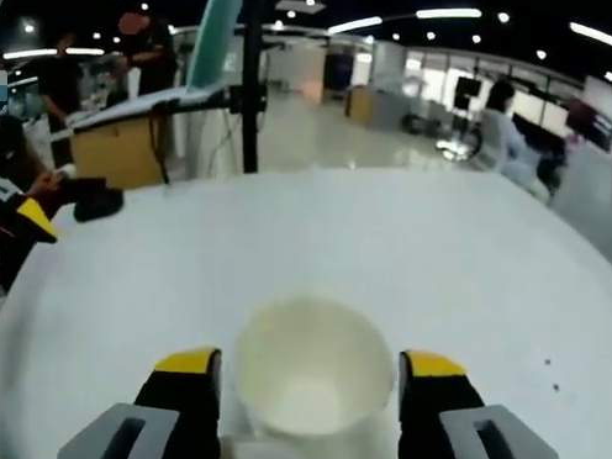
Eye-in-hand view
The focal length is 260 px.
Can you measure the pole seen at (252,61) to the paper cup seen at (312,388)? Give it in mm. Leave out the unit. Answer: 548
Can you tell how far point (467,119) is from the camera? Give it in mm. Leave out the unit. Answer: 3884
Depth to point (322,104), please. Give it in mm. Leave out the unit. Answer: 5413
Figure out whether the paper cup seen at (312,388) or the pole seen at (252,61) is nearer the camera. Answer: paper cup
